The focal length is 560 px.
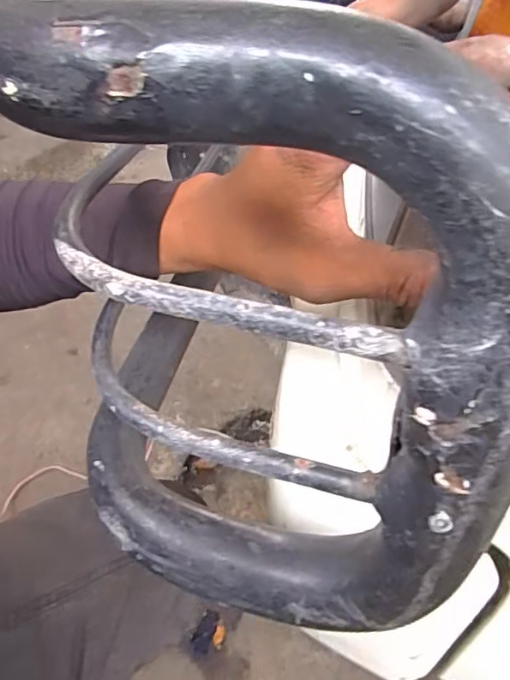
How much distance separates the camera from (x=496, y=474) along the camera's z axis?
0.166 m

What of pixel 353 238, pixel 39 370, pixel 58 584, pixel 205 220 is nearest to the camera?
pixel 353 238

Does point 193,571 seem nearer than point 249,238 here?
No

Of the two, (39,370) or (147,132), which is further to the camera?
(39,370)

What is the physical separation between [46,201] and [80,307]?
1.011 m

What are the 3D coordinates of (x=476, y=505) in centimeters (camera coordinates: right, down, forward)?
(6.6, 4.8, 17.7)

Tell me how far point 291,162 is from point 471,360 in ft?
0.365

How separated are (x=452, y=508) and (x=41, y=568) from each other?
0.459 meters

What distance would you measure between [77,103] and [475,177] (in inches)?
3.68

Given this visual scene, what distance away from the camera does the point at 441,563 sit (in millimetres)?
201

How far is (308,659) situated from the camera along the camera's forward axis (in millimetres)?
838

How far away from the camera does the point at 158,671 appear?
80.5 centimetres

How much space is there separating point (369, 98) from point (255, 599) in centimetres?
22.4

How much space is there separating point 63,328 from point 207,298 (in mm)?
1135

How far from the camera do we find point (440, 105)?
0.105 m

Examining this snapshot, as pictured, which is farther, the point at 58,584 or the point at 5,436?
the point at 5,436

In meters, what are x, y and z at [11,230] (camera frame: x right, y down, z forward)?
(-0.136, -0.062, 0.305)

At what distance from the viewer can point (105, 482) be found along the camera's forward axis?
0.295 m

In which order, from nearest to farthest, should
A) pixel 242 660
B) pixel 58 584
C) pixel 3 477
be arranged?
pixel 58 584
pixel 242 660
pixel 3 477

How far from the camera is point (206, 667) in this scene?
0.816 m

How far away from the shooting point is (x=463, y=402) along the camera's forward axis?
0.151 meters

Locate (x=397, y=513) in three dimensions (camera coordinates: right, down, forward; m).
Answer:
(0.047, 0.056, 0.199)

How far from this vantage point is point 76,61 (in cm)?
12.4
